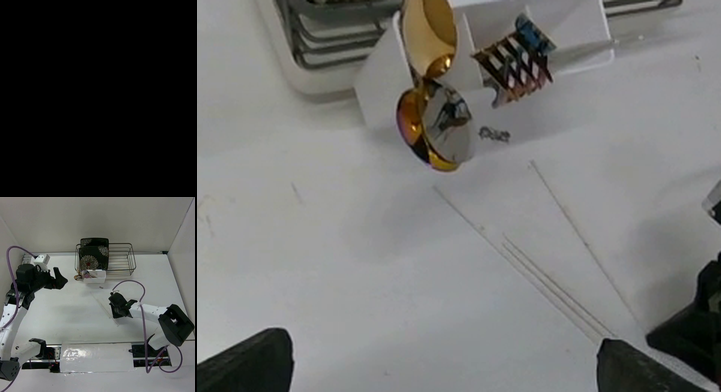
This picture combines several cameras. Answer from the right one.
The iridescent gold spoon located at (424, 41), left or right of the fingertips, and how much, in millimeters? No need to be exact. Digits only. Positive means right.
-13
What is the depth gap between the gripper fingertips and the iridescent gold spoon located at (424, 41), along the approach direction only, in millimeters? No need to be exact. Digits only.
160
